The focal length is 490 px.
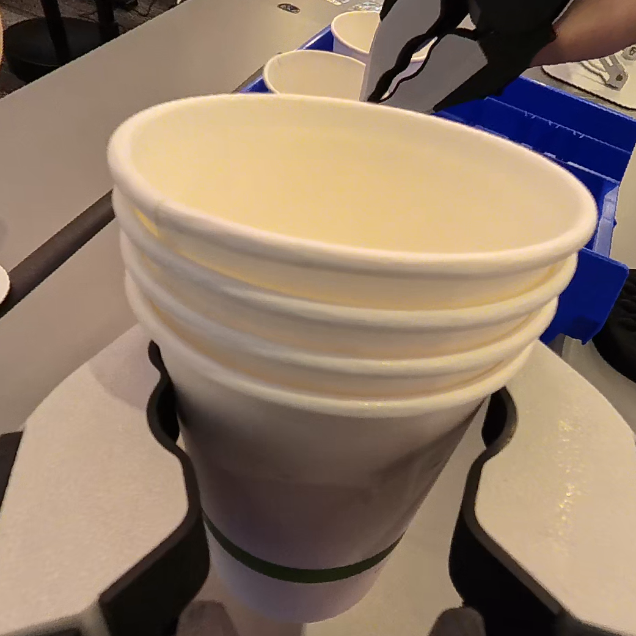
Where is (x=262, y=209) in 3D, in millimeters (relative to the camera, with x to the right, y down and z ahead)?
(-14, -28, 134)

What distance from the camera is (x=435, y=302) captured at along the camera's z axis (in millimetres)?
68

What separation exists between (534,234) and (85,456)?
9.6 centimetres

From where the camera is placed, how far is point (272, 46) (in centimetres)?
64.3

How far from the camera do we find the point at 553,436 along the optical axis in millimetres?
86

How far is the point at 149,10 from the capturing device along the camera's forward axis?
225.8 cm

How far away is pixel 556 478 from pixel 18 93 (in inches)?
22.65

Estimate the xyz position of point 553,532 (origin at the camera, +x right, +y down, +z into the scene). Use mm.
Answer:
(34, 31, 68)

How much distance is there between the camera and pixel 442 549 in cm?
27.0

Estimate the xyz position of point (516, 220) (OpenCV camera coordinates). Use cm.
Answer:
(4.6, -2.2, 11.2)

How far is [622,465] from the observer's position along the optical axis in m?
0.08

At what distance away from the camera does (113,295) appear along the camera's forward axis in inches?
13.99

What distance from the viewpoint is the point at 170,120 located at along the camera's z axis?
0.356ft

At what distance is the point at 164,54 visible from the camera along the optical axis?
58.7 centimetres
